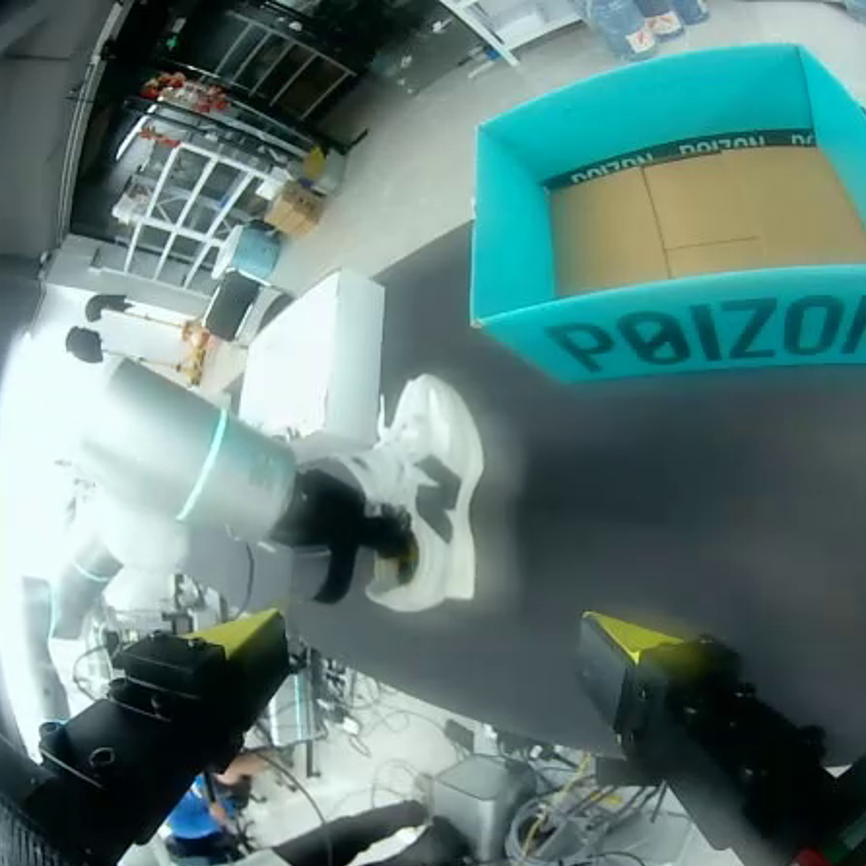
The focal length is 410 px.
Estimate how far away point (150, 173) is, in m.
2.448
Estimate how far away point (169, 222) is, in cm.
276.8
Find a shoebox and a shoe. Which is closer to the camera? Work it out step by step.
Shoebox: at (694, 212), depth ≈ 31.8 cm
Shoe: at (422, 470), depth ≈ 45.8 cm
Depths: 31.8 < 45.8
Answer: shoebox
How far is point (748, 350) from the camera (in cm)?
25.9
